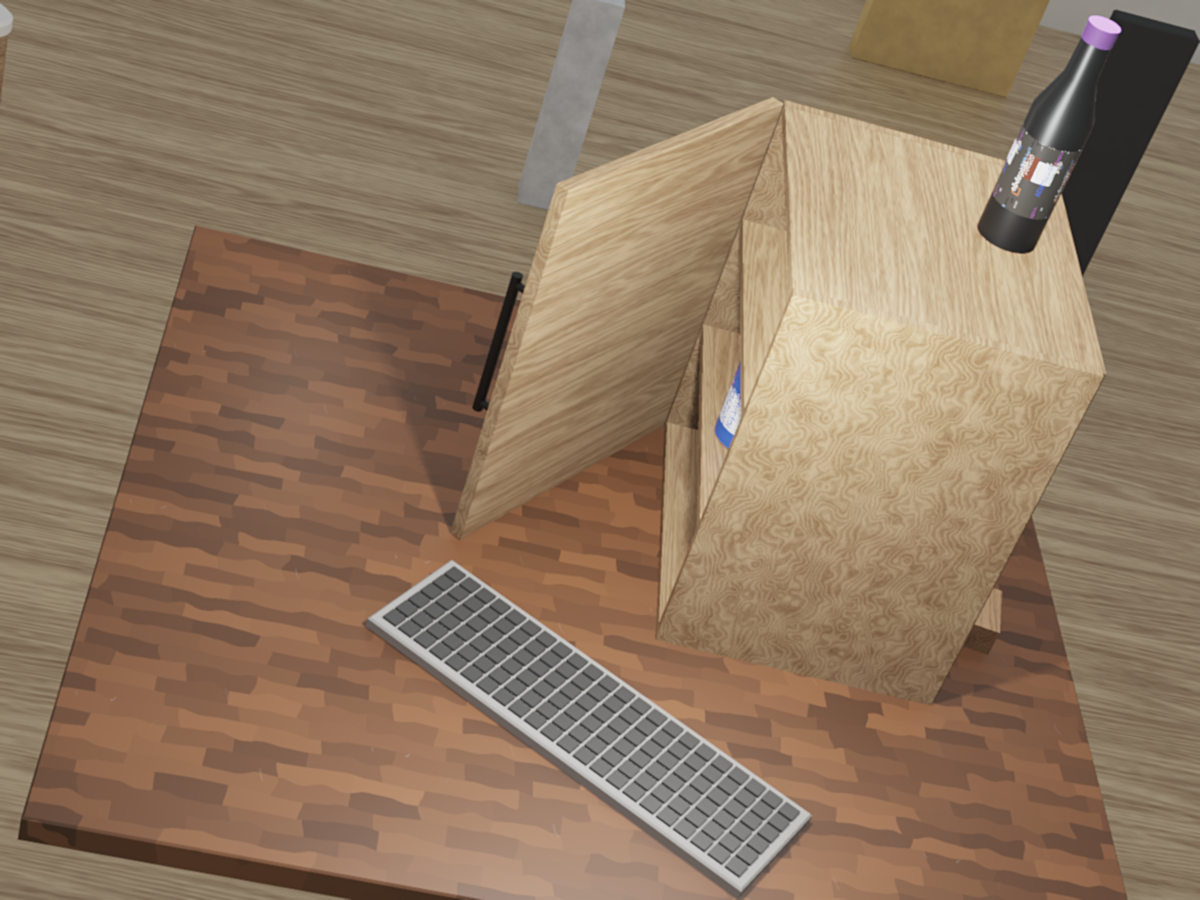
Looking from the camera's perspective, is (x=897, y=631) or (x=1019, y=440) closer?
(x=1019, y=440)

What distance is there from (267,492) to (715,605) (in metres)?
0.46

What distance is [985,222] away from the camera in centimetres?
198.9

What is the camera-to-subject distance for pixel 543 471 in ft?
7.10

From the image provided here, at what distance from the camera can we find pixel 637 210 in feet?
6.50

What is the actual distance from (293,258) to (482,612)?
0.60m

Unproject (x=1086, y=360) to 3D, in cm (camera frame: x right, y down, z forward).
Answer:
(43.5, -8.0, 186.8)

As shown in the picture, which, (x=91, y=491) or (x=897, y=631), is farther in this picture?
(x=91, y=491)

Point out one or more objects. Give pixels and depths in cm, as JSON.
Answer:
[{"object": "bottle", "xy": [1048, 146], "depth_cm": 191.7}]

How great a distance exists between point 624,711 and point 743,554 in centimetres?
19.0

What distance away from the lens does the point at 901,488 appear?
1.94m

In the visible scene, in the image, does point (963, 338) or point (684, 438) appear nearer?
point (963, 338)

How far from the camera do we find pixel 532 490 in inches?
85.48

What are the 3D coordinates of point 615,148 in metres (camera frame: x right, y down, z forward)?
(0.034, -0.668, 4.627)

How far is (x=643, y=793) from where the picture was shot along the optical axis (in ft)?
6.17

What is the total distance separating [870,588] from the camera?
2017 millimetres

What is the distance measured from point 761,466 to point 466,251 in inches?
89.92

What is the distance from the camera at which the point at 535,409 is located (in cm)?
206.2
